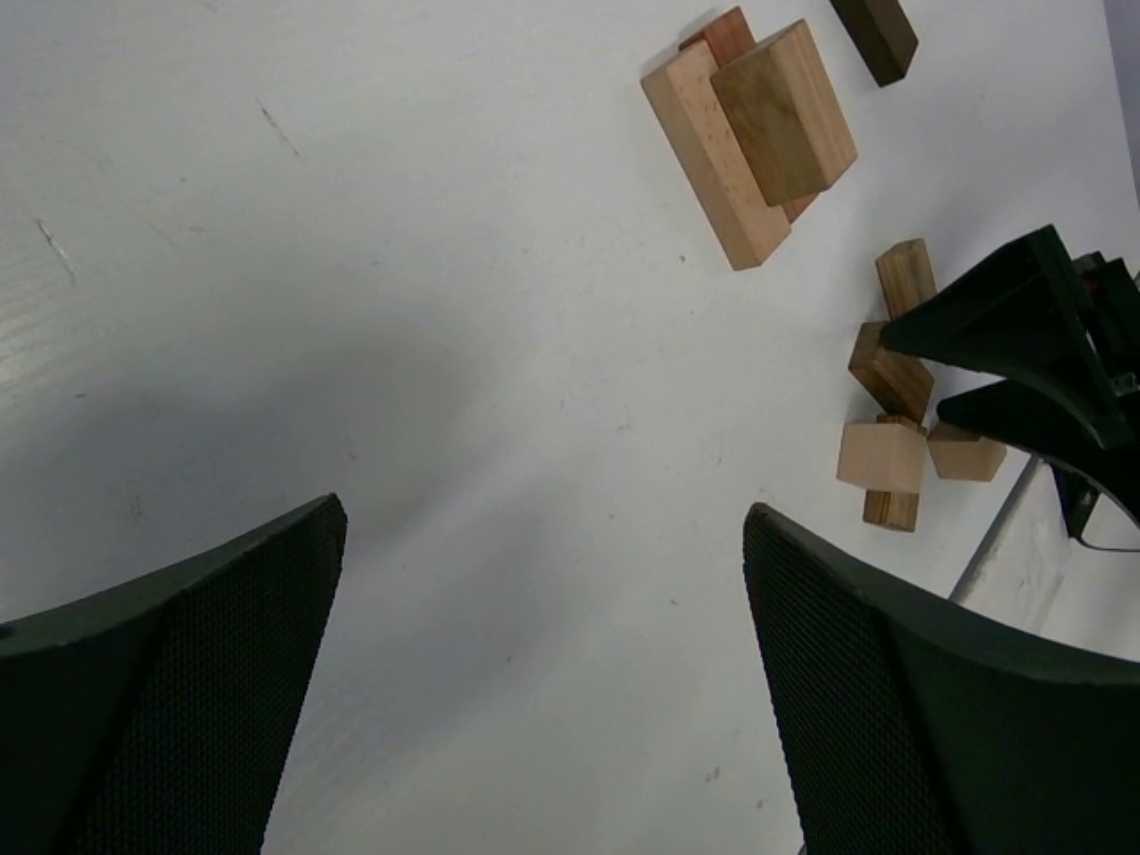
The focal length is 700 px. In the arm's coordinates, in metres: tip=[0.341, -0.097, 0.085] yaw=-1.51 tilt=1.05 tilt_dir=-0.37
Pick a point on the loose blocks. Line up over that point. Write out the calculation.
Loose blocks: pixel (891, 428)
Where the gripper would land: (396, 494)
Error right in the picture ≈ 0.243 m
Error up in the picture ≈ 0.027 m
Picture right, in the arm's axes = (cos(yaw), sin(yaw)) = (cos(-1.51), sin(-1.51)) = (0.061, -0.998)
Picture up, in the arm's axes = (-sin(yaw), cos(yaw)) = (0.998, 0.061)
Move = error right × picture right + error up × picture up = 0.243 × (0.061, -0.998) + 0.027 × (0.998, 0.061) = (0.042, -0.241) m
New position = tip + move = (0.341, -0.097) + (0.042, -0.241) = (0.383, -0.338) m
Distance to move = √(0.042² + (-0.241)²) = 0.245 m
Lined up before moving (within 0.02 m)? 0.245 ≥ 0.02, so no
